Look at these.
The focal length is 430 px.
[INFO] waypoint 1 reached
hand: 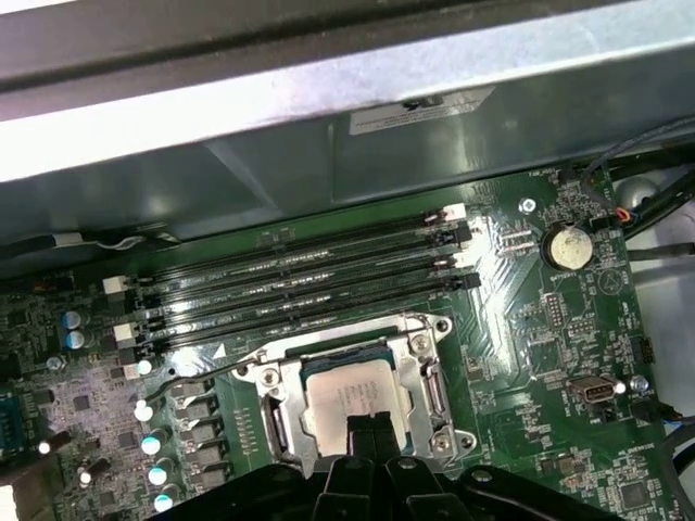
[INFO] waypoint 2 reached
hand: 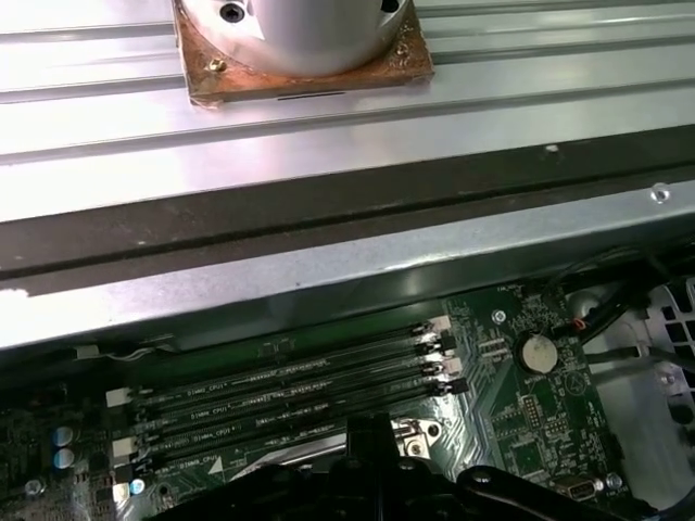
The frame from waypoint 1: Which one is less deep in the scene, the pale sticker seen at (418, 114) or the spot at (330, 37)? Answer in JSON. {"answer": "spot at (330, 37)"}
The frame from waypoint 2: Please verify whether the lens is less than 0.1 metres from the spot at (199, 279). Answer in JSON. {"answer": true}
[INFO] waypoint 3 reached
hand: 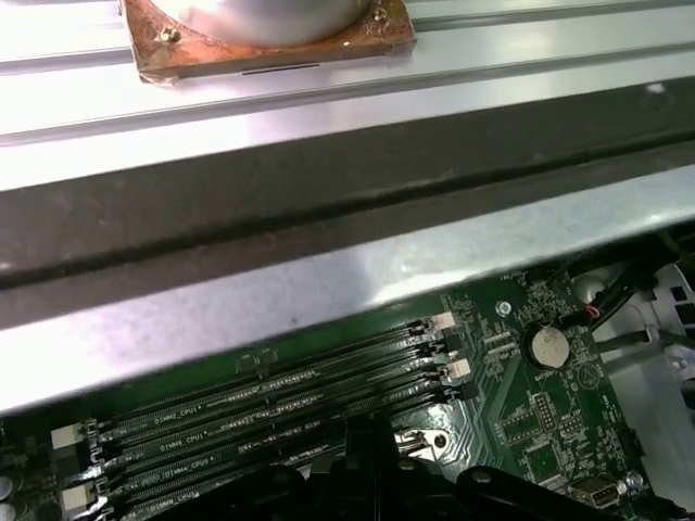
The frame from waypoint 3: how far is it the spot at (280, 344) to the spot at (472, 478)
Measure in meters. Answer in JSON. {"answer_m": 0.101}
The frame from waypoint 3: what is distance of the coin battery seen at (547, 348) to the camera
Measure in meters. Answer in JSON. {"answer_m": 0.203}
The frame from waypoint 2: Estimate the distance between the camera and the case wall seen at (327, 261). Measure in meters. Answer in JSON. {"answer_m": 0.070}
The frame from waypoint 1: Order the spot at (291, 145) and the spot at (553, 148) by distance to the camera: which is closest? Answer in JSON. {"answer": "spot at (291, 145)"}
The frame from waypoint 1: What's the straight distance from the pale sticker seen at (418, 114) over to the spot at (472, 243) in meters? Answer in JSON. {"answer_m": 0.118}
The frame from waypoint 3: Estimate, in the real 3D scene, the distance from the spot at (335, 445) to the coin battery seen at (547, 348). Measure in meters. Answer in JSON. {"answer_m": 0.109}
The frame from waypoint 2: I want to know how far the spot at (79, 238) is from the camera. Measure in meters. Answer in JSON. {"answer_m": 0.064}
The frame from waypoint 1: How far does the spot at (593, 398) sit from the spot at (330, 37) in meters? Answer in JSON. {"answer_m": 0.200}
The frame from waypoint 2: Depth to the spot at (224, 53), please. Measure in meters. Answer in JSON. {"answer_m": 0.261}
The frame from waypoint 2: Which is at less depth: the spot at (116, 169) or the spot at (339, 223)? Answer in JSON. {"answer": "spot at (339, 223)"}
